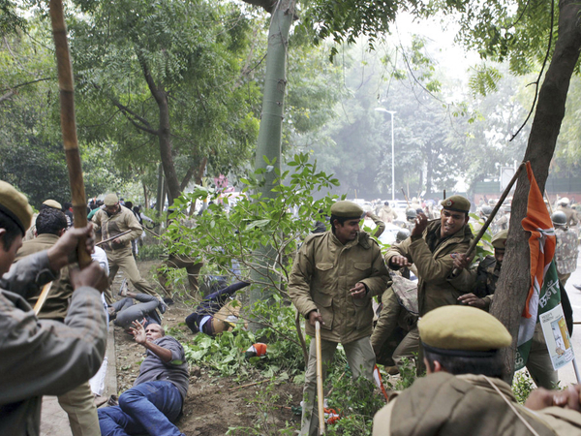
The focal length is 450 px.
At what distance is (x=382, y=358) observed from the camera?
4.64 m

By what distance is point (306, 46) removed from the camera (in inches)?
418

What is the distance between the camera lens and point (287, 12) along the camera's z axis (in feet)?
20.1

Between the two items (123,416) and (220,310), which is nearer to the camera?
(123,416)

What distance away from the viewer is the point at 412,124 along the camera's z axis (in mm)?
44335

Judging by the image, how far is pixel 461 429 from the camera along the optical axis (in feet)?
3.82

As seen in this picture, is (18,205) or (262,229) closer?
(18,205)

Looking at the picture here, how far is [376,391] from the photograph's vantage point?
13.6ft

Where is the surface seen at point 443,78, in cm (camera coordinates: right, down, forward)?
(344, -312, 1004)

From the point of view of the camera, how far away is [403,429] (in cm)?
121

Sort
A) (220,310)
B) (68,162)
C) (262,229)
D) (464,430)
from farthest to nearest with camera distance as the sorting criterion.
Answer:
(220,310)
(262,229)
(68,162)
(464,430)

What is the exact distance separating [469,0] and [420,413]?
435cm

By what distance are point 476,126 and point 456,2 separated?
4010cm

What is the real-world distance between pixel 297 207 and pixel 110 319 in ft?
13.6

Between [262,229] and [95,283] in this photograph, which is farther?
[262,229]

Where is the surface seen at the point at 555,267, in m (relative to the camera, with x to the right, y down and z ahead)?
(2.06, 0.39, 3.40)

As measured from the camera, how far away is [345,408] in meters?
3.43

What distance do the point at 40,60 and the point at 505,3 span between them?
1073 cm

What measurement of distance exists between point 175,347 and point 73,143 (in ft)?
10.3

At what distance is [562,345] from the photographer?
3.43 m

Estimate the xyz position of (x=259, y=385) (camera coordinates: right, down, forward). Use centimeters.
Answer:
(-31, 175, 475)

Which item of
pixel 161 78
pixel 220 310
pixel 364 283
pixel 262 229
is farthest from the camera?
pixel 161 78

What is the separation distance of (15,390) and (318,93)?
16619mm
